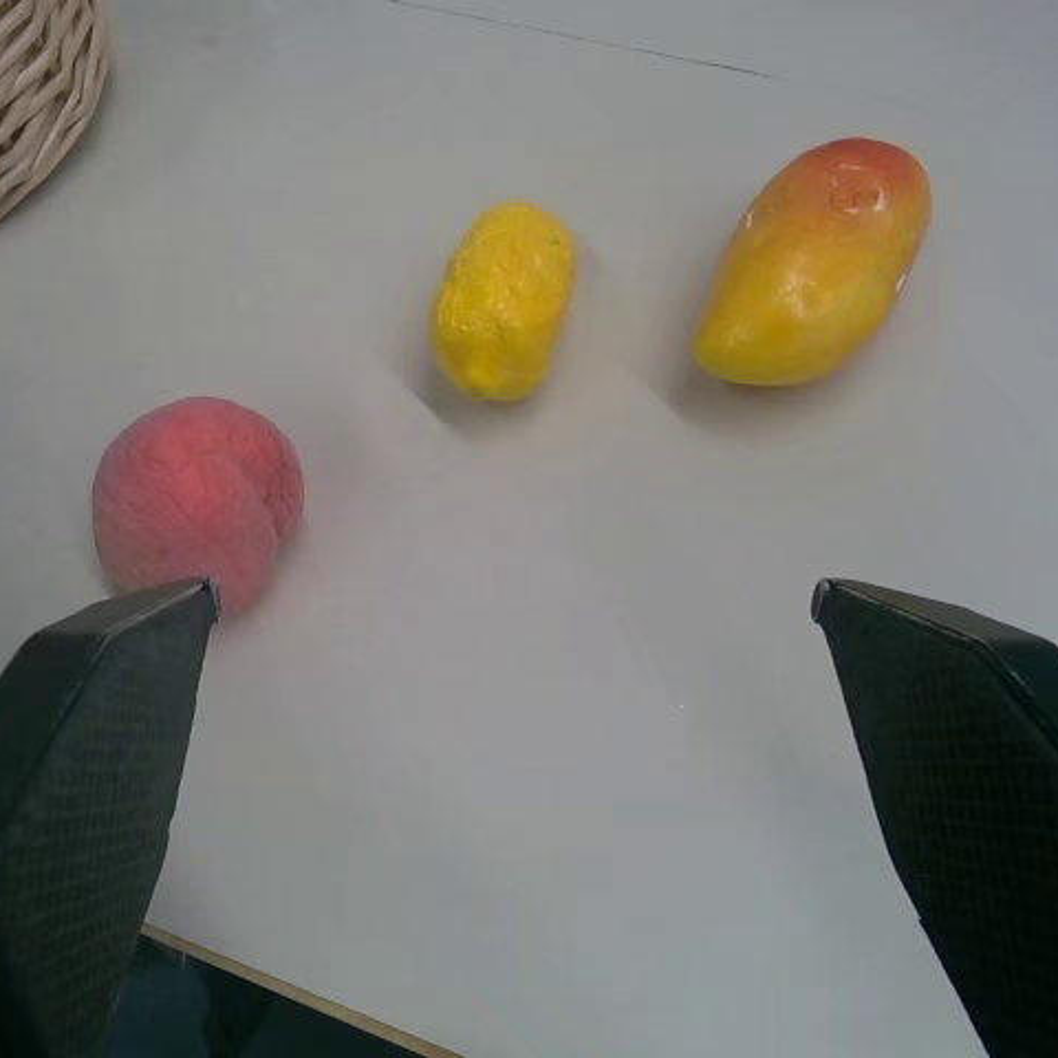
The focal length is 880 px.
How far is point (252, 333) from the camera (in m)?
0.331
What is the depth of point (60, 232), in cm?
36.3
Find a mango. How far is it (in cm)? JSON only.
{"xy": [821, 252], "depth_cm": 26.8}
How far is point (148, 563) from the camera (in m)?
0.246
